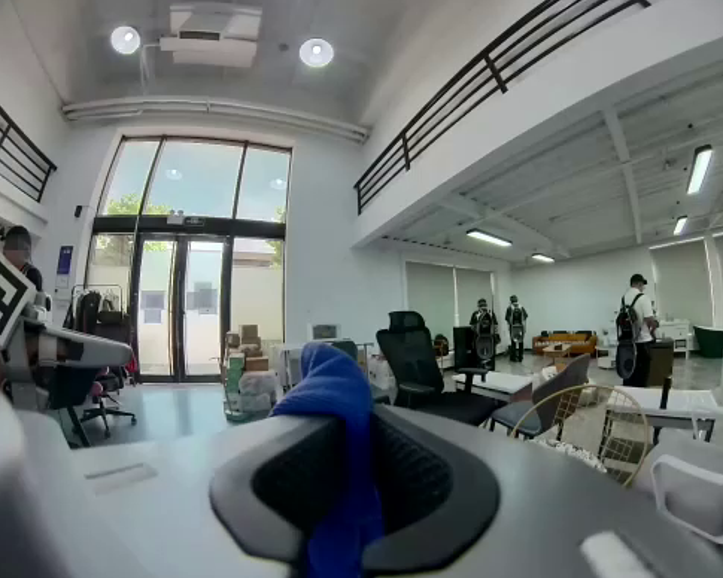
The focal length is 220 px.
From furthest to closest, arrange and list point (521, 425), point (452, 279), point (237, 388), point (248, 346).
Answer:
point (452, 279), point (248, 346), point (237, 388), point (521, 425)

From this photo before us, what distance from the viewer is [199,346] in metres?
3.044

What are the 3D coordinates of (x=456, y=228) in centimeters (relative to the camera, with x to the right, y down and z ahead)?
(157.5, -100.6, 350.4)

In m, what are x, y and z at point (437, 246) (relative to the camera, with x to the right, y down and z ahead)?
(1.672, -0.942, 4.777)

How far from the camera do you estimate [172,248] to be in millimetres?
3004

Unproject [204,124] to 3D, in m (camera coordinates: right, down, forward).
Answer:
(-2.731, -2.896, 2.968)

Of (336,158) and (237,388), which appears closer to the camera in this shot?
(237,388)

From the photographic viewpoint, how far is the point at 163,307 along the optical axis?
287.7cm

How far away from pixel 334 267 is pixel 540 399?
134.13 inches

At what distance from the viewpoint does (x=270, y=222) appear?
364.1 centimetres

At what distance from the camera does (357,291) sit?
13.020 ft

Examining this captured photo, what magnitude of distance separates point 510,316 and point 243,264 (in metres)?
5.769

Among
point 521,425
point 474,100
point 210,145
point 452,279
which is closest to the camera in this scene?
point 521,425

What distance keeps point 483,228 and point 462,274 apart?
1.834 metres

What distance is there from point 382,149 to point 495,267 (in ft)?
14.102

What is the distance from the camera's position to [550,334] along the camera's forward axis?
4450 millimetres

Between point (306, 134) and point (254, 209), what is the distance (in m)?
1.801

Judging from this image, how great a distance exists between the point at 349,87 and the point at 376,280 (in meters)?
3.683

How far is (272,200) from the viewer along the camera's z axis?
370.0cm

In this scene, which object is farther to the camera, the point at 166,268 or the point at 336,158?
the point at 336,158

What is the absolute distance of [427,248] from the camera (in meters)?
4.725

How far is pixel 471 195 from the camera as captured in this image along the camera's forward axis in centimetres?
261.7

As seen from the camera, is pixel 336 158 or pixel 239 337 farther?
pixel 336 158
